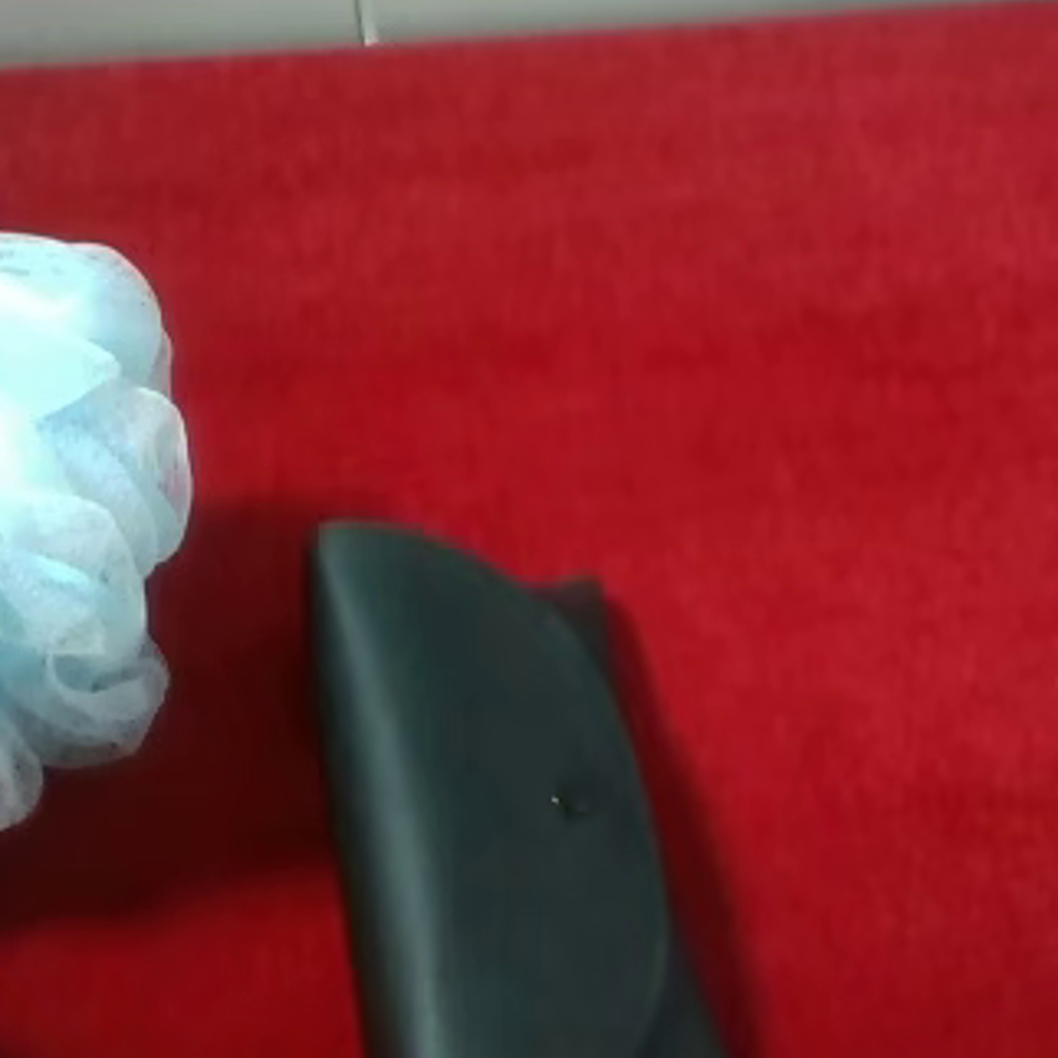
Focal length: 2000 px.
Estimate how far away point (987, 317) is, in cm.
56.4
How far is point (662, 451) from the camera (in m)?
0.528
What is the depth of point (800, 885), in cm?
43.8
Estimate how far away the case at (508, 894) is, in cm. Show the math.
Actual size ≈ 6.3 cm
Opposite edges: (350, 921), (661, 869)
Size in pixels = √((661 - 350)² + (921 - 869)²) = 315 px
Depth = focal length × actual size / size in pixels = 2000 × 6.3 / 315 = 40.0 cm
